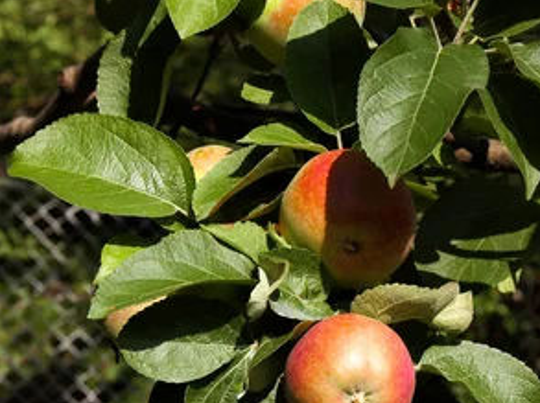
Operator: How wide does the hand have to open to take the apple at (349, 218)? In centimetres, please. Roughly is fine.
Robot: 6
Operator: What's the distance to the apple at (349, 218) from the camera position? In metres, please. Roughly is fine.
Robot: 0.87
